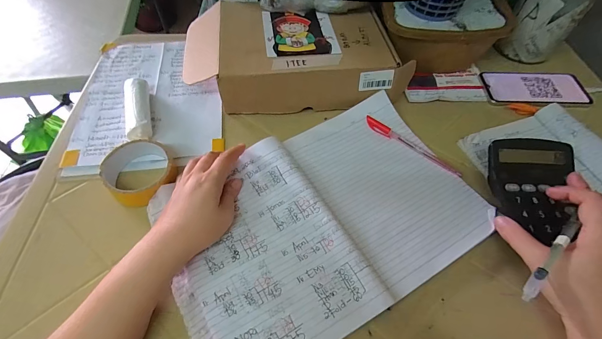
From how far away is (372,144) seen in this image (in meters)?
0.438

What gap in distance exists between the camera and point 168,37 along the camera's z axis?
0.573 meters

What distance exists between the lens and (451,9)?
1.475 ft

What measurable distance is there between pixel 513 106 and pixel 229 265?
1.624 feet

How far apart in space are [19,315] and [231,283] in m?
0.214

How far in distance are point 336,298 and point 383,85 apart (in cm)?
30.9

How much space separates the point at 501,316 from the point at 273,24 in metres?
0.494

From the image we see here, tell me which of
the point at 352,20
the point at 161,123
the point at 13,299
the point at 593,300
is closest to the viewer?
the point at 593,300

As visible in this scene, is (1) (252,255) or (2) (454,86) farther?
(2) (454,86)

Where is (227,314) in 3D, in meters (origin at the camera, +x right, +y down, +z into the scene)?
(-0.074, 0.146, 0.298)

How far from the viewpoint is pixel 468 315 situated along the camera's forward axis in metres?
0.318

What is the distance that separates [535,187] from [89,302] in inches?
19.12

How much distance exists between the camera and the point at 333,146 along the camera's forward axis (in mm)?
433

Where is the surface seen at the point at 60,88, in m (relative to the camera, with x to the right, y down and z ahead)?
(-0.703, -0.235, 0.855)

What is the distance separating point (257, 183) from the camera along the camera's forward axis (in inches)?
15.04

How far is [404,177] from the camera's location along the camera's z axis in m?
0.410

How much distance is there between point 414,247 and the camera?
0.356 m

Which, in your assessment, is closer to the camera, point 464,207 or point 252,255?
point 252,255

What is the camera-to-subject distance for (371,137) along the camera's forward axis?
44.4cm

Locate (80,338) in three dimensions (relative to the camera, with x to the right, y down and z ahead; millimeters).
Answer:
(-178, 136, 236)

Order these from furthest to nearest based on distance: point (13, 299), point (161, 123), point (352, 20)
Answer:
point (352, 20) > point (161, 123) > point (13, 299)

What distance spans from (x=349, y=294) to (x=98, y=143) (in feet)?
1.307
